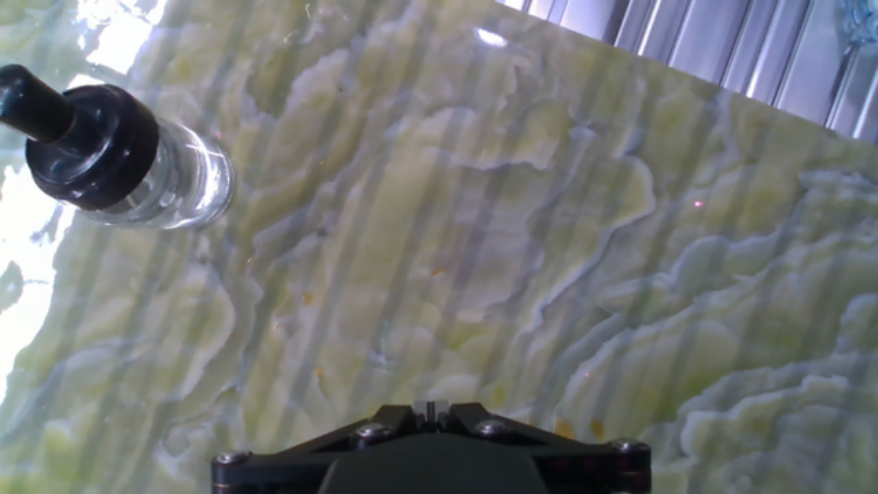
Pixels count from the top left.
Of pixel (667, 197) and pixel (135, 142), pixel (667, 197) is lower.
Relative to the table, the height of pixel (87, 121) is 122 mm.
